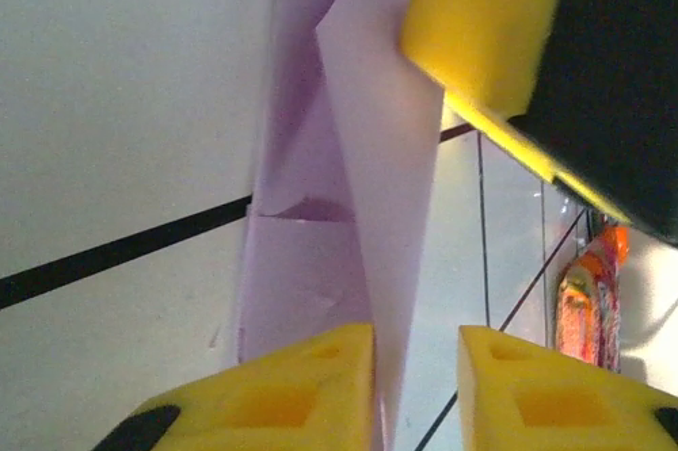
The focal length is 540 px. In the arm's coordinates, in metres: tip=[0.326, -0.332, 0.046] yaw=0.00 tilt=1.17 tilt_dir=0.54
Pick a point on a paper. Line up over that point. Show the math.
Paper: pixel (338, 211)
Going straight down, the gripper lands at: (255, 322)
Error right in the picture ≈ 0.027 m
Error up in the picture ≈ 0.021 m
Picture right, in the arm's axes = (cos(yaw), sin(yaw)) = (cos(0.00), sin(0.00)) = (1.000, 0.000)
Picture up, in the arm's axes = (-sin(yaw), cos(yaw)) = (0.000, 1.000)
Move = error right * picture right + error up * picture up = 0.027 * (1.000, 0.000) + 0.021 * (0.000, 1.000) = (0.027, 0.021) m
Target = tip + move = (0.326, -0.332) + (0.027, 0.021) = (0.353, -0.311) m
Length of the move = sqrt(0.027^2 + 0.021^2) = 0.034 m
Lined up to begin with (within 0.02 m)? 0.034 >= 0.02, so no
